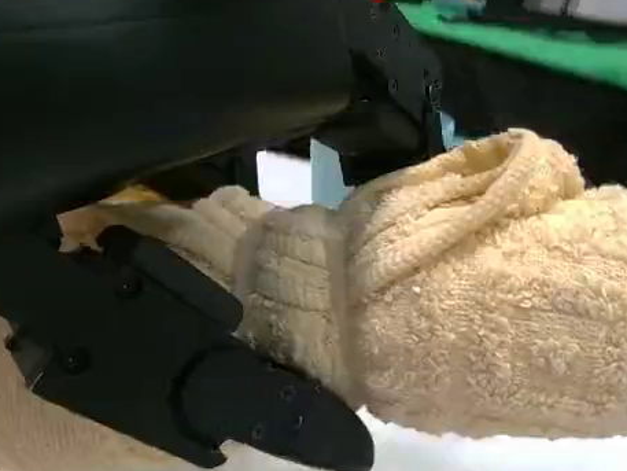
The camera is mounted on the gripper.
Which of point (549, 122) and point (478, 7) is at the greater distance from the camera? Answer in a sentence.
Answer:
Point (478, 7), it's more distant.
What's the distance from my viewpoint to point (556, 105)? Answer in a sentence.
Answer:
Its depth is about 0.750 metres.
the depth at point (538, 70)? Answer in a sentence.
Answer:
The camera is 0.760 metres from point (538, 70).
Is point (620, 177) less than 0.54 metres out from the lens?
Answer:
no
